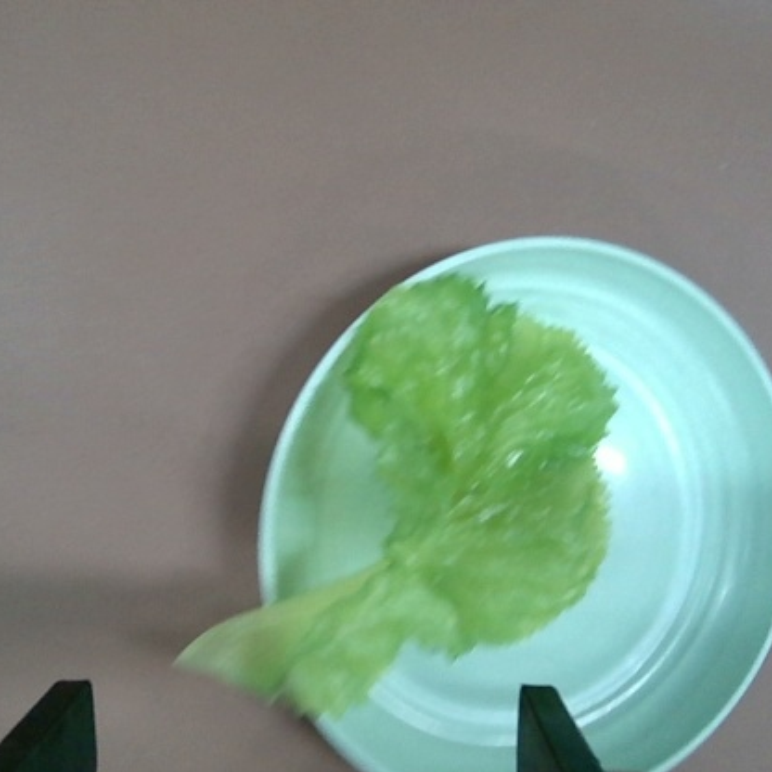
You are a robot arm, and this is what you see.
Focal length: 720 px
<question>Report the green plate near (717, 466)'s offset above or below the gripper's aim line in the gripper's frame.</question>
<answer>0.05 metres up</answer>
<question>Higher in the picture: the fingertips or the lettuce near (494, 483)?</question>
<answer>The lettuce near (494, 483)</answer>
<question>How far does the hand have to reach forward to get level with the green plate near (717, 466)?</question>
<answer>0.11 metres</answer>
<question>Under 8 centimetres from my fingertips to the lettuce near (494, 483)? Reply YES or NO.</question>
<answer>NO</answer>
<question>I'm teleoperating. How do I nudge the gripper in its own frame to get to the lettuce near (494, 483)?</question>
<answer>0.06 metres right / 0.05 metres up / 0.08 metres forward</answer>
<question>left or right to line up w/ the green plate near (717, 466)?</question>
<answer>Right</answer>
